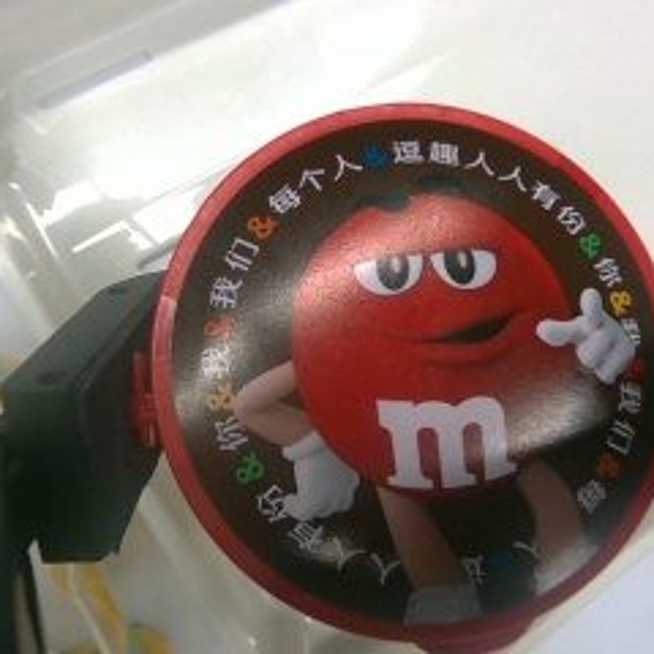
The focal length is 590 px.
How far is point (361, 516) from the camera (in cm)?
7.3
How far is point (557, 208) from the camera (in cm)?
8.0
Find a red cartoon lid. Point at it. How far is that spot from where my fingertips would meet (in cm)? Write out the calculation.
Where the fingertips would meet: at (399, 337), depth ~ 11.2 cm
Red cartoon lid: at (363, 461), depth ~ 7.4 cm
Ahead = object depth - fingertip depth = 7.4 - 11.2 = -3.8 cm
Right of the fingertips ~ -0.8 cm
Down from the fingertips ~ 1.5 cm
Distance = sqrt(ahead**2 + right**2 + down**2) = sqrt((-3.8)**2 + (-0.8)**2 + 1.5**2) = 4.2 cm
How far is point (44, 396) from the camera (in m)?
0.067
